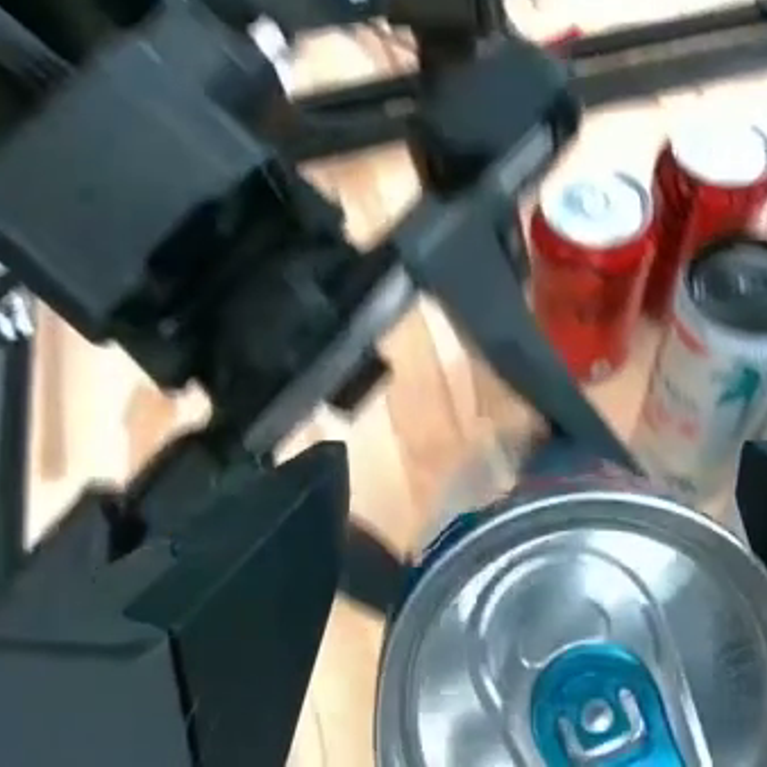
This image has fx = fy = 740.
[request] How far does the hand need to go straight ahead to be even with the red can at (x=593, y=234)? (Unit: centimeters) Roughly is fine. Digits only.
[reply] 25
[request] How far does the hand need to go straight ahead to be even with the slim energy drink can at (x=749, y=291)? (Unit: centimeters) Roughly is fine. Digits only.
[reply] 18
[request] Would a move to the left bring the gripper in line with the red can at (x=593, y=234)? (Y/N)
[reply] N
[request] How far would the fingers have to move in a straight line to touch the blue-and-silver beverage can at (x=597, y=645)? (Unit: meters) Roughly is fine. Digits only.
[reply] 0.03
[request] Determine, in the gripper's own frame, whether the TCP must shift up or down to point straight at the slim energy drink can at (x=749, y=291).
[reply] down
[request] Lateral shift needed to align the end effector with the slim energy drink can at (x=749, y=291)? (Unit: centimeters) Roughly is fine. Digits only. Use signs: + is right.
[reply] 9
